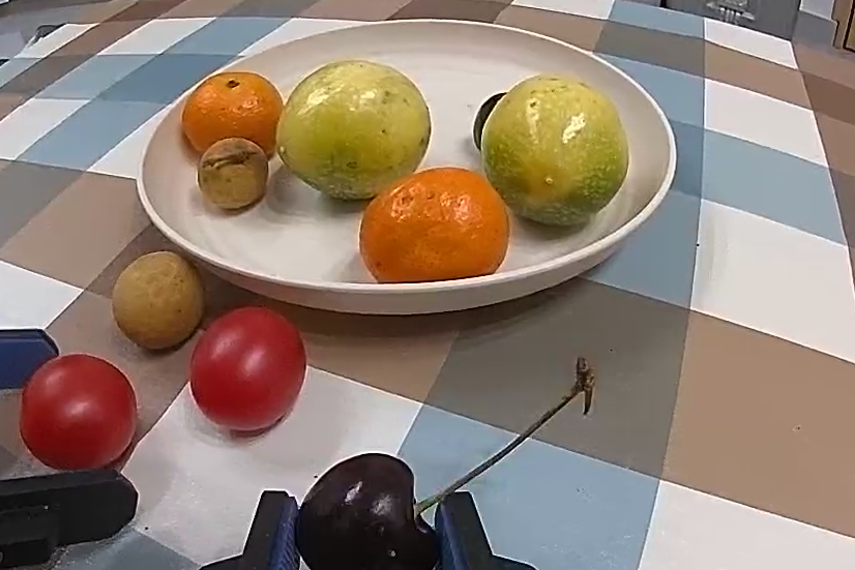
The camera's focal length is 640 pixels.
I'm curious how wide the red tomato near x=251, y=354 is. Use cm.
3.1 centimetres
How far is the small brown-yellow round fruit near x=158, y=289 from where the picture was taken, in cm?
18.9 centimetres
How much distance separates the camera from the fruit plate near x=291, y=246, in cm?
23.0 centimetres
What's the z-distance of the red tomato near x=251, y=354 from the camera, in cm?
16.5 centimetres
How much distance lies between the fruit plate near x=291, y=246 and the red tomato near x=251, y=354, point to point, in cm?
7.6 centimetres
